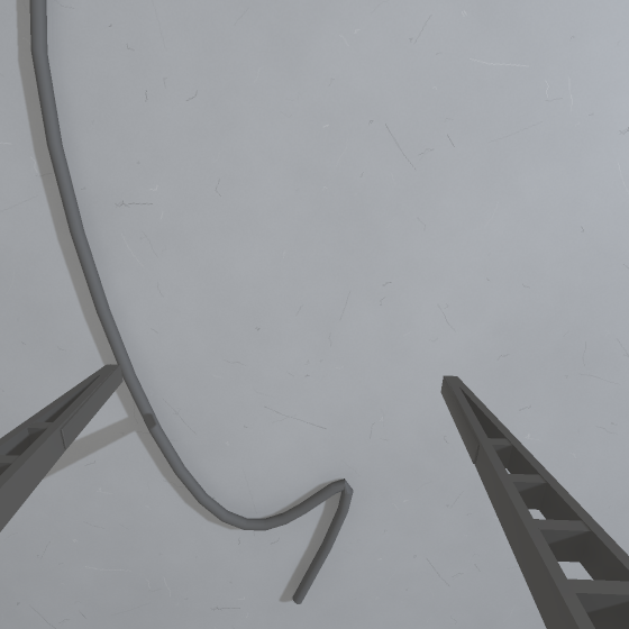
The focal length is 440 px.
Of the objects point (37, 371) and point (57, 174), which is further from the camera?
point (37, 371)

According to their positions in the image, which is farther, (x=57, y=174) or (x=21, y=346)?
(x=21, y=346)

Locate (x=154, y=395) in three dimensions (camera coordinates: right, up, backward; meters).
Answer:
(-0.071, -0.036, -0.196)

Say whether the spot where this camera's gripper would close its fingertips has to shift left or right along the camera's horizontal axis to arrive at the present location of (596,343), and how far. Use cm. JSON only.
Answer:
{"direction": "right", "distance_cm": 13.1}

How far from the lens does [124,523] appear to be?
21.1cm

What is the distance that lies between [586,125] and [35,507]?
0.955ft

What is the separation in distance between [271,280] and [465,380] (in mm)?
96

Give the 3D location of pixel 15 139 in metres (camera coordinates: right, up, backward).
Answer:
(-0.116, 0.068, -0.171)

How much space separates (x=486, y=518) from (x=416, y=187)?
0.16 meters

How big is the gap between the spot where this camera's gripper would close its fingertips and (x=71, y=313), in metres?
0.12

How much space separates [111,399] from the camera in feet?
0.64

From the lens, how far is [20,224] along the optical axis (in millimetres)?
178

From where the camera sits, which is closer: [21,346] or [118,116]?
[118,116]

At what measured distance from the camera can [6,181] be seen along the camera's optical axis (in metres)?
0.17

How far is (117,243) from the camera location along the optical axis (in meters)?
0.18

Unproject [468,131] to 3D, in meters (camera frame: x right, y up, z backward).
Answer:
(0.060, 0.071, -0.171)

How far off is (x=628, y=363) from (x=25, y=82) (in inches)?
10.66

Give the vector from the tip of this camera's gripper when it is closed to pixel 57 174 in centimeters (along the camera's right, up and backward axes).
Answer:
(-8.9, 7.1, -4.6)

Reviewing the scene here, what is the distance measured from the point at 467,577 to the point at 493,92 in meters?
0.22

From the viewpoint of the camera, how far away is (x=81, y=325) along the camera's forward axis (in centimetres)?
18.8

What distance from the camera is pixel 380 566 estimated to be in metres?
0.22

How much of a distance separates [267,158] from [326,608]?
0.711ft

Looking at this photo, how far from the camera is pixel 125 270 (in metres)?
0.18

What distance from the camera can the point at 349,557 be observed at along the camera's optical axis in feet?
0.71
